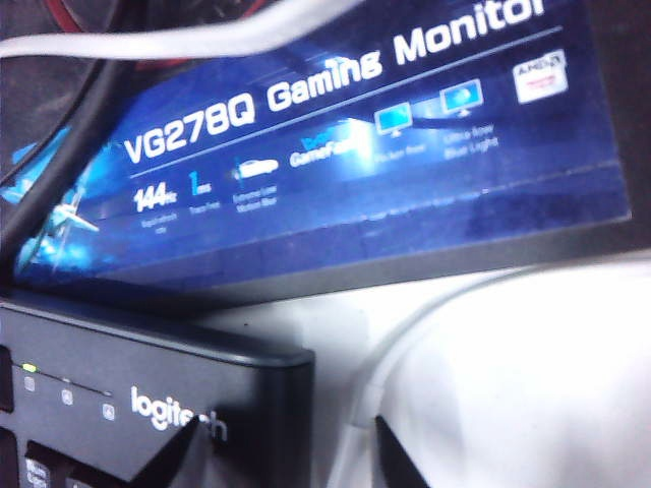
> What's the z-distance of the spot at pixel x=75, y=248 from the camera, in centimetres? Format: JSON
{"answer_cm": 14.9}
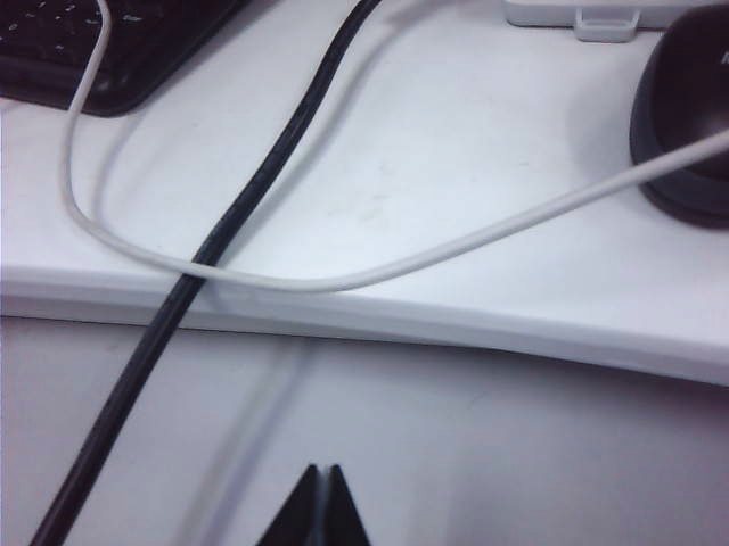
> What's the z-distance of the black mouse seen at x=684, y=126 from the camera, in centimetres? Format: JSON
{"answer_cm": 13.6}
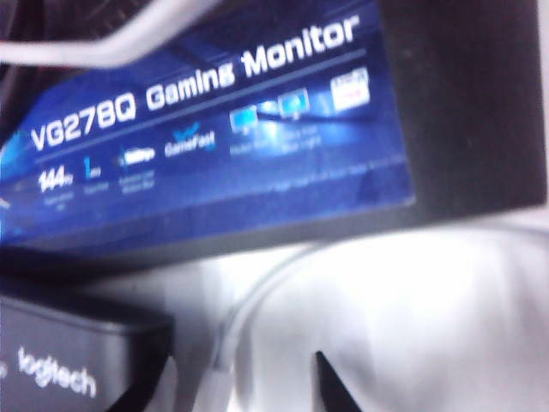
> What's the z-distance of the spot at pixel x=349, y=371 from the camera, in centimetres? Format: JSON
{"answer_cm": 10.4}
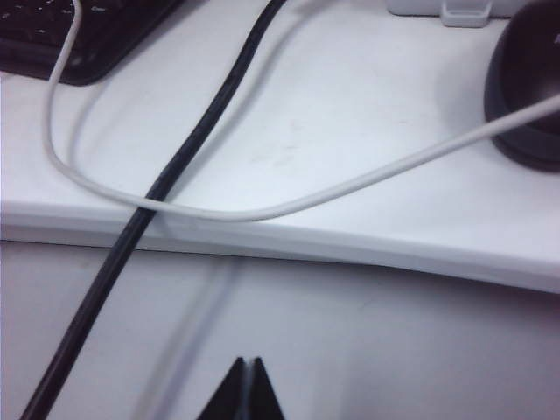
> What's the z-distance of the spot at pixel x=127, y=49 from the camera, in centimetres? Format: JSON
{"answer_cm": 23.2}
